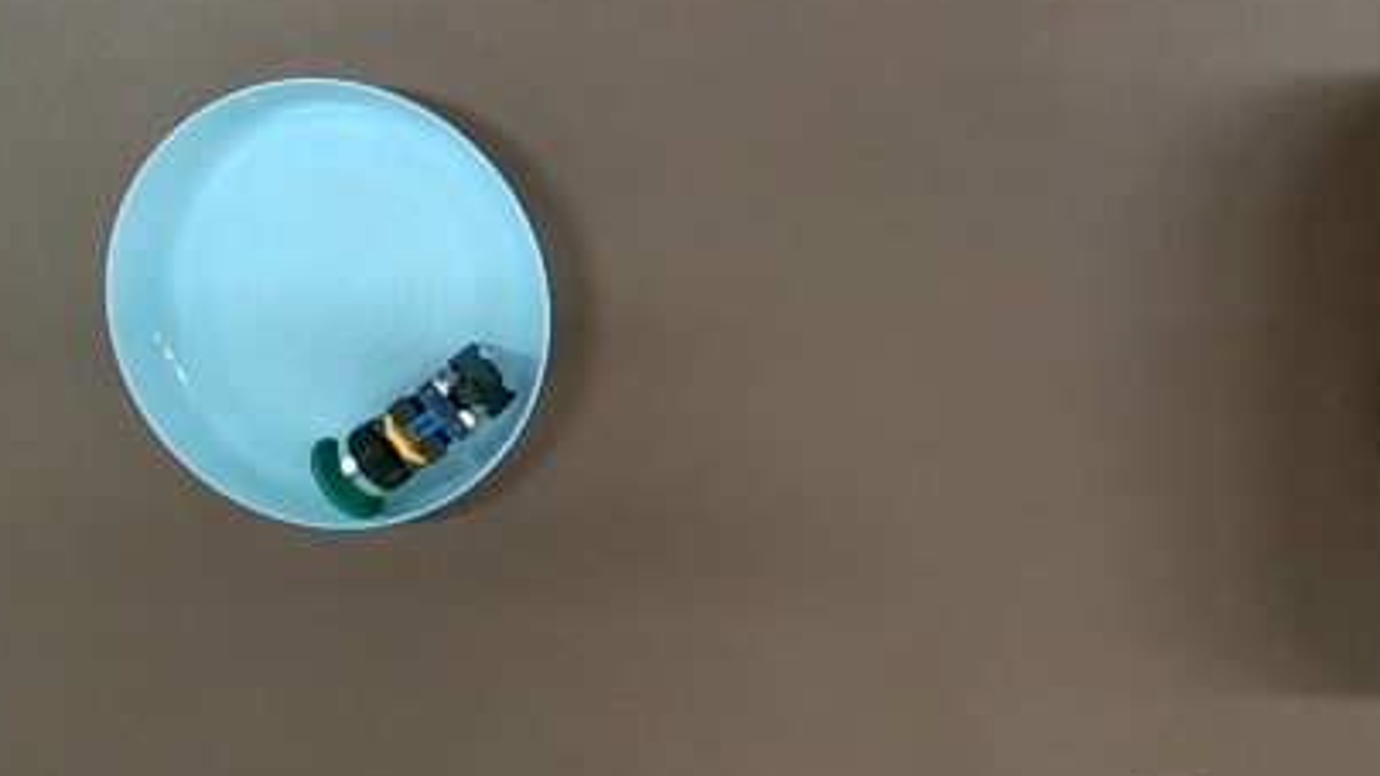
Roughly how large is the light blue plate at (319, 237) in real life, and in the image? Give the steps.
True size ~ 18.4 cm
Opposite edges: (327, 80), (327, 528)
Apparent size = 528 - 80 = 448 px
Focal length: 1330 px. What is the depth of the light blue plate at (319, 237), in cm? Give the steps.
Depth = focal length * true size / apparent size = 1330 * 18.4 / 448 = 54.6 cm
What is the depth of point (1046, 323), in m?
0.535
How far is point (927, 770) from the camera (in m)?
0.570
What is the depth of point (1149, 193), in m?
0.524
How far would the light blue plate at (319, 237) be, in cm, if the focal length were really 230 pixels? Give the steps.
Depth = focal length * true size / apparent size = 230 * 18.4 / 448 = 9.4 cm
